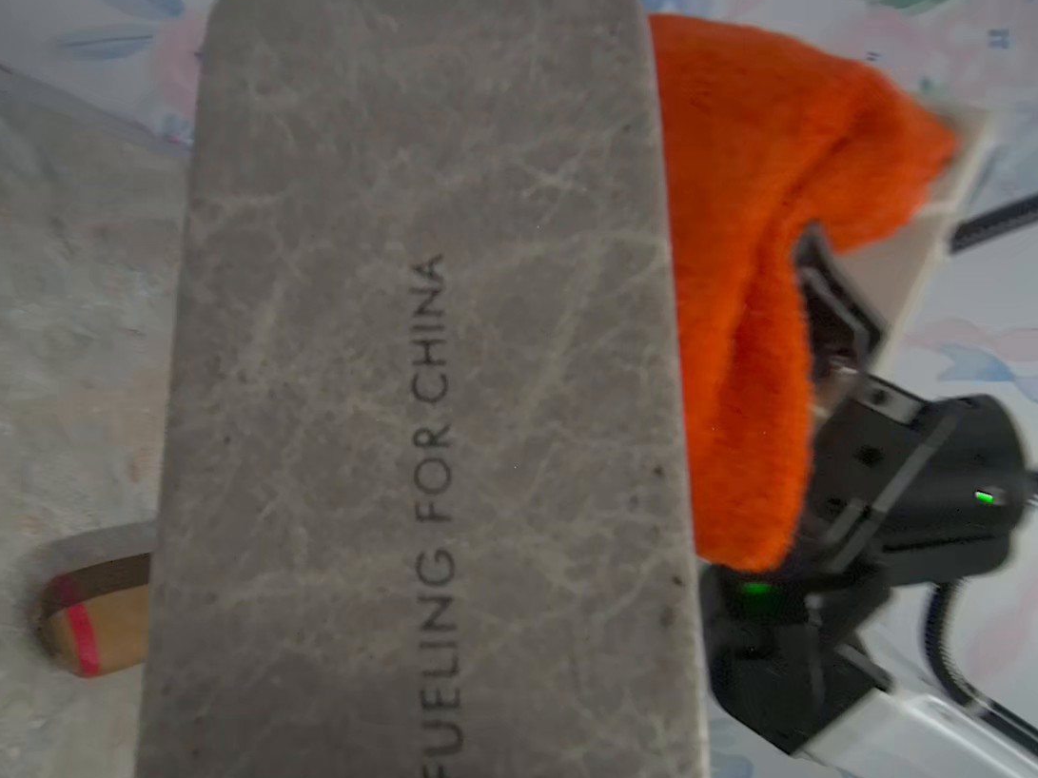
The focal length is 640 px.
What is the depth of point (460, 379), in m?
0.079
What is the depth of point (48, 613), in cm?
32.6
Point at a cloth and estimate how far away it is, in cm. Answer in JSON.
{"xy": [802, 139], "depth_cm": 15.6}
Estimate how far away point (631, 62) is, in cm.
9.0
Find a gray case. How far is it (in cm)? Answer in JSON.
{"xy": [421, 777], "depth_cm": 6.8}
